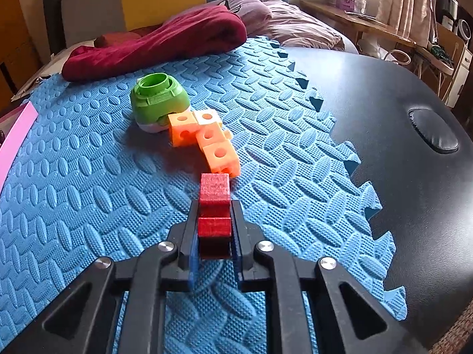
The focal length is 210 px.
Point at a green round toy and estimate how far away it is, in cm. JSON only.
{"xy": [159, 101], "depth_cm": 16.0}
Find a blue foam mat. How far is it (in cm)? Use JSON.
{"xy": [85, 186], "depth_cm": 15.0}
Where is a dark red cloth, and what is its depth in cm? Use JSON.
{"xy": [159, 49], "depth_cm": 26.6}
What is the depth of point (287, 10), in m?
0.489
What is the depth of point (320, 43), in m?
0.399
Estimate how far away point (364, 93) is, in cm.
22.9
